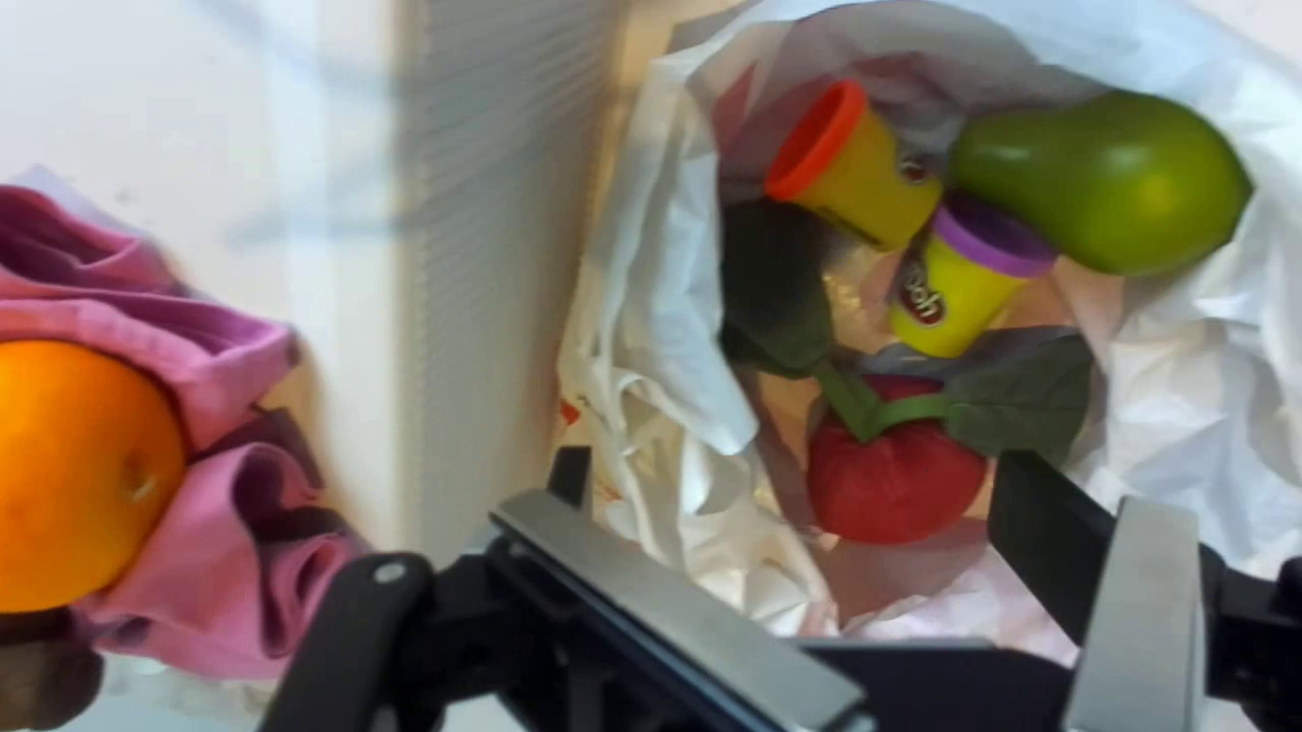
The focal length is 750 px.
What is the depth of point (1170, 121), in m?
0.234
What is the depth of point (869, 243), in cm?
30.9
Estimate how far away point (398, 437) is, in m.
0.238
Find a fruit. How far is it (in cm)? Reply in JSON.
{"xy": [1114, 169], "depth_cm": 24.3}
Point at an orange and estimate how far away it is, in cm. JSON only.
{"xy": [93, 440], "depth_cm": 19.8}
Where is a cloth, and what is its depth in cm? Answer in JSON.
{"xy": [210, 606], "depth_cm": 24.1}
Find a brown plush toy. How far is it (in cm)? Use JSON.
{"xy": [52, 667], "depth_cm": 25.6}
